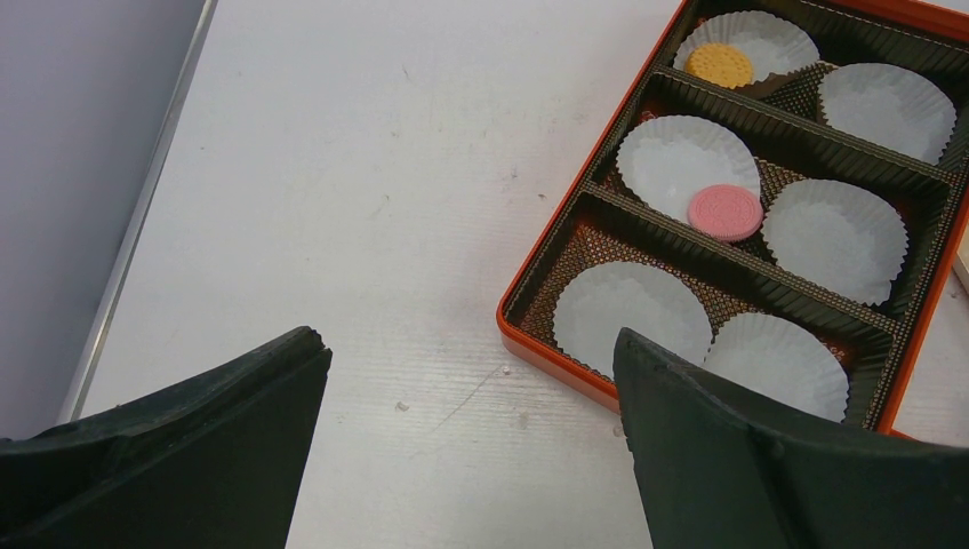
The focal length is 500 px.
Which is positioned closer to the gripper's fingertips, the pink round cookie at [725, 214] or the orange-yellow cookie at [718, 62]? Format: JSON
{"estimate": "pink round cookie"}
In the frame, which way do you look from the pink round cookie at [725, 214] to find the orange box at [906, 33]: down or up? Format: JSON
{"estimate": "up"}
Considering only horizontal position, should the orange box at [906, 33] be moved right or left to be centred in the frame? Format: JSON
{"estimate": "left"}
